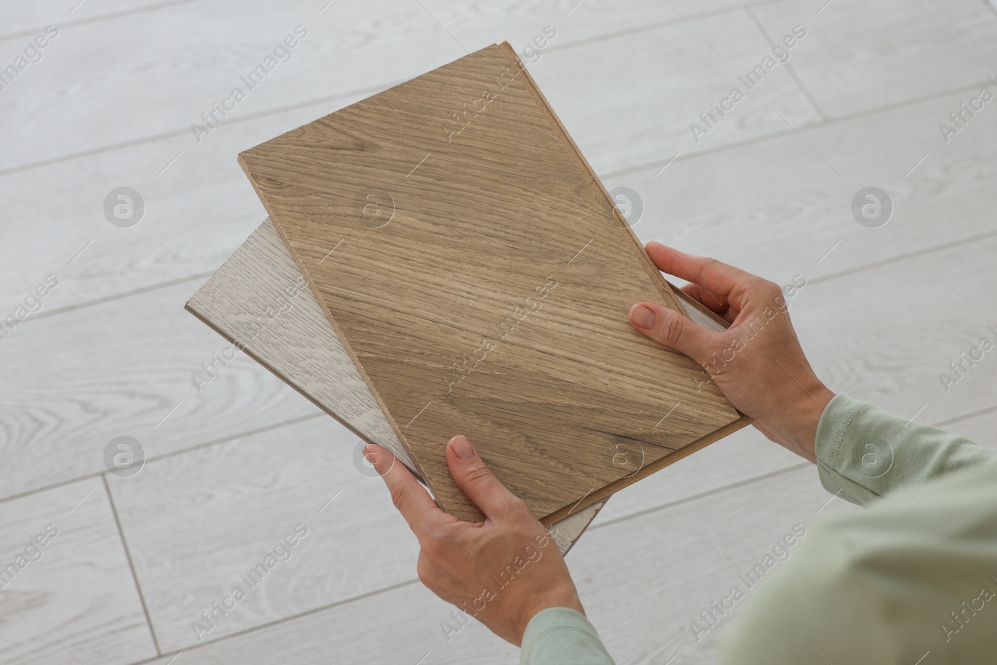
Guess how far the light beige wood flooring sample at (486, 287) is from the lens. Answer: Estimated at 0.670m.
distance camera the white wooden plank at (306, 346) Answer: About 0.672m from the camera.
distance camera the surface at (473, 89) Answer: 0.715m or so.
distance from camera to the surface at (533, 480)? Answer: Close to 0.640m.
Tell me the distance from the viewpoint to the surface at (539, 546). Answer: Around 0.635m.
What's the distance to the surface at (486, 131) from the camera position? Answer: 0.705m or so.
